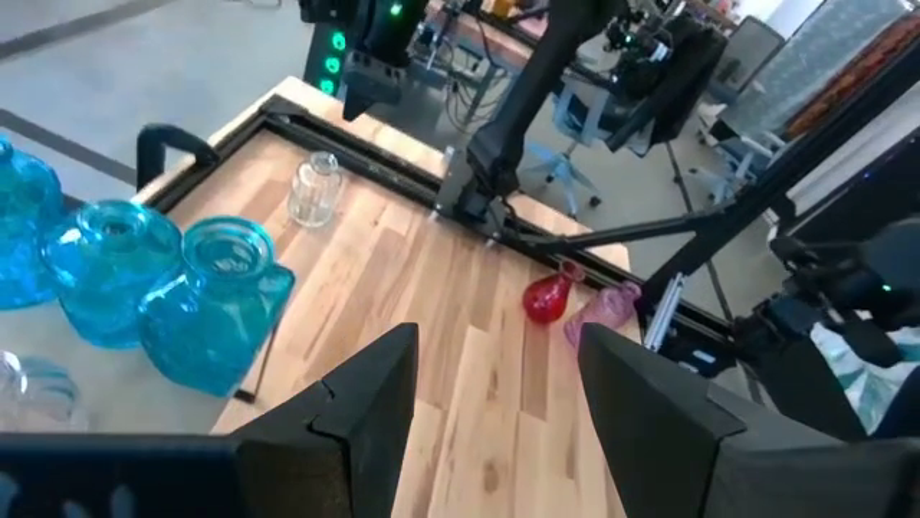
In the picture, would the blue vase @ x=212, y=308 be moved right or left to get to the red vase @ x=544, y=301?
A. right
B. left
A
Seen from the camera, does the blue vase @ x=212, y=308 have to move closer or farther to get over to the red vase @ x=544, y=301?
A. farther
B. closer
A
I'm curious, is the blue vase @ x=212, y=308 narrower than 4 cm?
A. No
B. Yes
A
